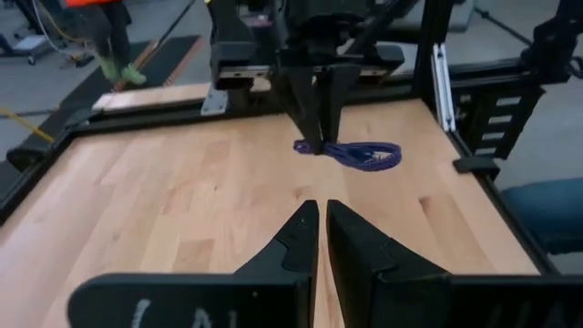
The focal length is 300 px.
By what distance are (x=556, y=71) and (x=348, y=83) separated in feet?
1.794

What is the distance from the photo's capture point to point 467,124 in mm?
626

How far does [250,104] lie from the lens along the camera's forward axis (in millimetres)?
599

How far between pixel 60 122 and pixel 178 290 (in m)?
3.000

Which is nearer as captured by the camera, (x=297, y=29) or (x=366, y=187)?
(x=297, y=29)

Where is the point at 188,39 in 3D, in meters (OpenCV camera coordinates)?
(-1.237, -1.493, 3.441)

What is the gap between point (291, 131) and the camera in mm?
552

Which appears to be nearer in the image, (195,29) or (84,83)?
(84,83)

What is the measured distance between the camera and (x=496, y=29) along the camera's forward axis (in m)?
2.750

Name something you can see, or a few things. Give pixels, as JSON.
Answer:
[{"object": "cable", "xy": [354, 156]}]

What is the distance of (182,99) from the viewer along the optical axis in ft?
2.135

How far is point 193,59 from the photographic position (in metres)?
2.976

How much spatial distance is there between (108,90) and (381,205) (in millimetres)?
3019

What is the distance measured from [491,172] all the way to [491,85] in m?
0.234

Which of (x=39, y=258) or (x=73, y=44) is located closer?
(x=39, y=258)

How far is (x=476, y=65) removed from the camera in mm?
628

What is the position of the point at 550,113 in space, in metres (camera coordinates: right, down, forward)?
(1.567, -0.327, 1.781)

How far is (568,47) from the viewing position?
526mm
